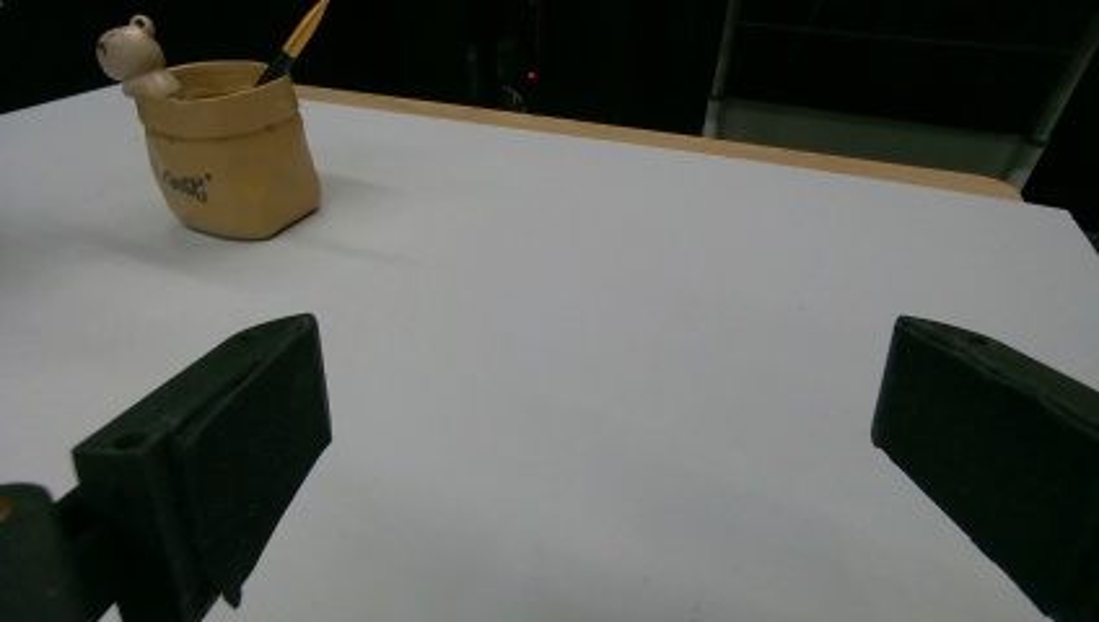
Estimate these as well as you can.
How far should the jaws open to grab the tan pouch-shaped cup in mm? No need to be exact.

About 80 mm across.

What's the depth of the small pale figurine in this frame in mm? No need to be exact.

Maybe 262 mm.

